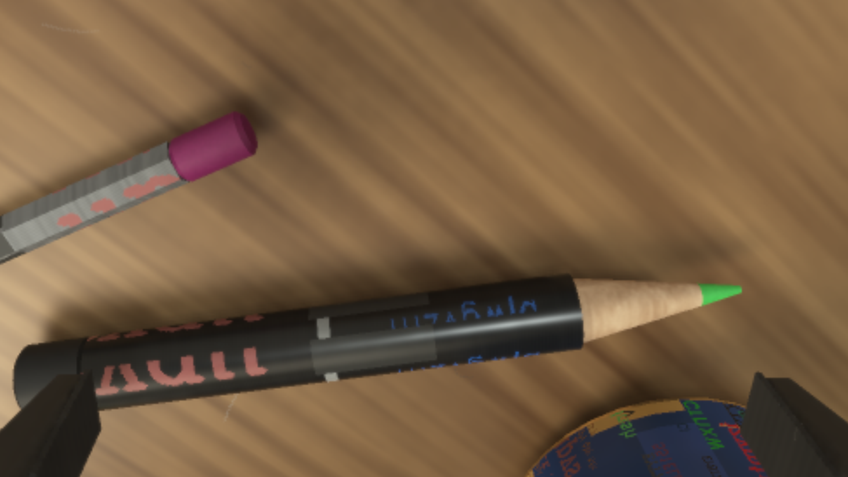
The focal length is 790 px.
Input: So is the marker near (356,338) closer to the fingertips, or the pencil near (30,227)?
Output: marker
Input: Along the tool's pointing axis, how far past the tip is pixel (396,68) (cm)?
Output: 3.9
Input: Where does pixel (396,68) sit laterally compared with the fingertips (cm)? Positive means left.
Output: +0.4
